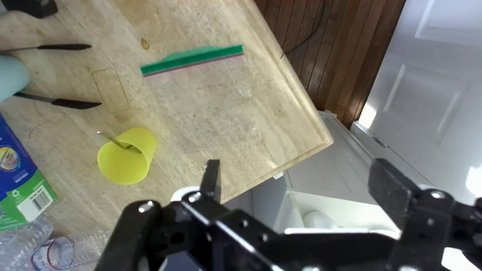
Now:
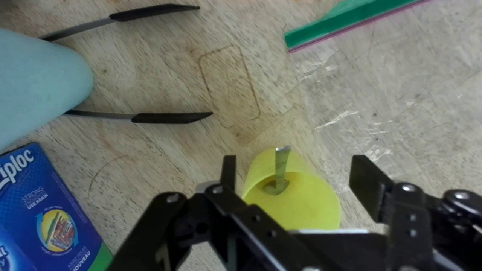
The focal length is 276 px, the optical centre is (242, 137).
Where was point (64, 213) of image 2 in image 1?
[12, 150]
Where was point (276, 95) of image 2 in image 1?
[138, 98]
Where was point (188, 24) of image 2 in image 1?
[86, 54]
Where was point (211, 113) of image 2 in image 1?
[101, 103]
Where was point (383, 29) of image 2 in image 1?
[195, 71]
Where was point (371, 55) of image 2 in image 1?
[190, 84]
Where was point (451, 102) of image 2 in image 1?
[235, 114]
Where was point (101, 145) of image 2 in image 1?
[36, 113]
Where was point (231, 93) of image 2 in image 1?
[112, 94]
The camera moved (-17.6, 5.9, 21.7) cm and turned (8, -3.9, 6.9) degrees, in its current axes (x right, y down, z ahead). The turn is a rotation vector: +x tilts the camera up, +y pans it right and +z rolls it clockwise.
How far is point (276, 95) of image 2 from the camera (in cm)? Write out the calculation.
In image 1: (138, 98)
Lens distortion: small
With the camera's turn undone = (138, 98) rotated by (-8, 3.9, -6.9) degrees = (158, 148)
Disparity in x = 158 - 276 = -118 px
Pixels from centre = 158 - 242 = -84 px
Depth = (focal length * move right - pixels from centre * move ahead) / disparity = (276 * (-17.6) - (-84) * 21.7) / (-118) = (-4857.6 - (-1822.8)) / (-118) = -3034.8 / (-118) = 25.7 cm
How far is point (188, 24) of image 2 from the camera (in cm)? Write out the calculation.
In image 1: (86, 54)
Lens distortion: small
With the camera's turn undone = (86, 54) rotated by (-8, 3.9, -6.9) degrees = (108, 113)
Disparity in y = 113 - 24 = 89 px
Pixels from centre = 113 - 137 = -24 px
Depth = (focal length * move down - pixels from centre * move ahead) / disparity = (276 * 5.9 - (-24) * 21.7) / 89 = (1628.4 - (-520.8)) / 89 = 2149.2 / 89 = 24.1 cm
